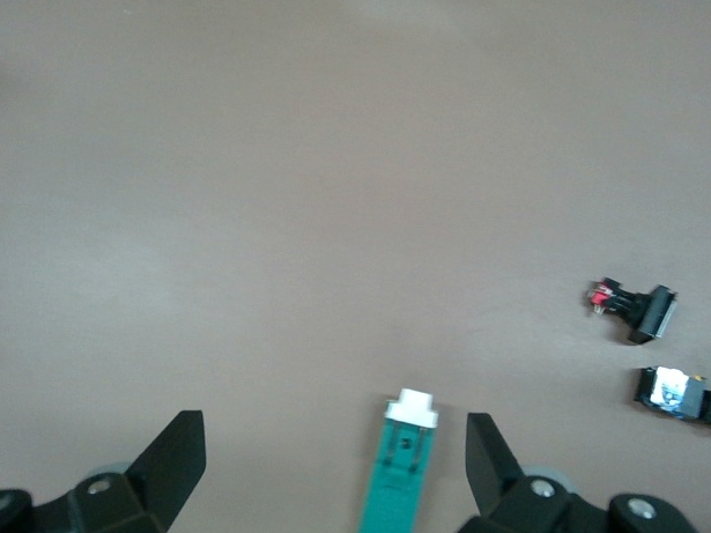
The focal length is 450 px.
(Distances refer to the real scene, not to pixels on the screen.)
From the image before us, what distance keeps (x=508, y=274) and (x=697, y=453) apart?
227mm

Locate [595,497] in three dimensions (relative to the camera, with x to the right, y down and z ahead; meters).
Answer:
(0.212, 0.204, 0.388)

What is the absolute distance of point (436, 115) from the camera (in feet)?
1.618

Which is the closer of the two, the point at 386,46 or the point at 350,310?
the point at 350,310

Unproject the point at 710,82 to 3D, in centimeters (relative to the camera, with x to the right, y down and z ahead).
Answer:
(38.7, -20.1, 48.0)

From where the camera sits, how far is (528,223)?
45.5 centimetres

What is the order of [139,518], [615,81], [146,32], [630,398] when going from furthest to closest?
1. [146,32]
2. [615,81]
3. [630,398]
4. [139,518]

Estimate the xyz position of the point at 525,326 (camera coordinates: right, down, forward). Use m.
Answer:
(0.164, 0.058, 0.429)

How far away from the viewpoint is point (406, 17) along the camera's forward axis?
528 mm

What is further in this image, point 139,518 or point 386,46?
point 386,46

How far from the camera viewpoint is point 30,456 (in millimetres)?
431

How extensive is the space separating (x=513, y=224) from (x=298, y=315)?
237 millimetres

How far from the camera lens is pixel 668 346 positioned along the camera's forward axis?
1.360 ft

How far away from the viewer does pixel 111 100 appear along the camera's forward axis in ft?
1.731

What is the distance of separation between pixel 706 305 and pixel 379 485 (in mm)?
352

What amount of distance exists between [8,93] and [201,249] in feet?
1.061

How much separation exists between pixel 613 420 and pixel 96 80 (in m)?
0.669

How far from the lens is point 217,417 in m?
0.428

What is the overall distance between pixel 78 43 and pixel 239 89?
0.221 metres

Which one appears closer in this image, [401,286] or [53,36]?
[401,286]

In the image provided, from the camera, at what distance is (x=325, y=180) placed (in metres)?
0.483

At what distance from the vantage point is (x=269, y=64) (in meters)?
0.525

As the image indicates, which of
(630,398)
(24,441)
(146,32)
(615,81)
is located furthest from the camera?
(146,32)
